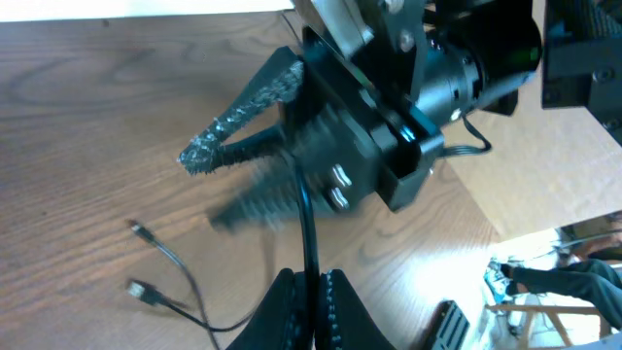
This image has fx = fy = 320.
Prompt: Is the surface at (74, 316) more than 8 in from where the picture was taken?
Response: yes

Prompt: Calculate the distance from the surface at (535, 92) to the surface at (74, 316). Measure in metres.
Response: 0.913

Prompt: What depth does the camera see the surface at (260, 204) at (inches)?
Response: 6.2

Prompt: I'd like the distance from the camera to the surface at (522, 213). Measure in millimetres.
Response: 835

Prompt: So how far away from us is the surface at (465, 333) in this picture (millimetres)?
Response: 609

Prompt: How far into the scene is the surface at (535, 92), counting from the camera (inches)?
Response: 28.1

